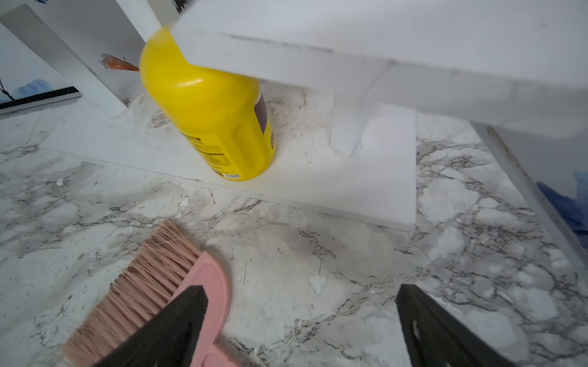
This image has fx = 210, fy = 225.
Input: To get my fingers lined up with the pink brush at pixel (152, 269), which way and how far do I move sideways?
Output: Roughly 132 mm left.
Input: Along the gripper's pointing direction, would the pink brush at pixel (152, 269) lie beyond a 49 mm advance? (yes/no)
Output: yes
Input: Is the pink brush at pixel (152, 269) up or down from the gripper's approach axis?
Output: Shift down.
